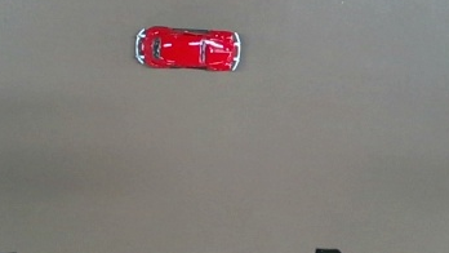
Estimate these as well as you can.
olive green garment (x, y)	No olive green garment in this image.
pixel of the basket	Not in the image.
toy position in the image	(x=187, y=49)
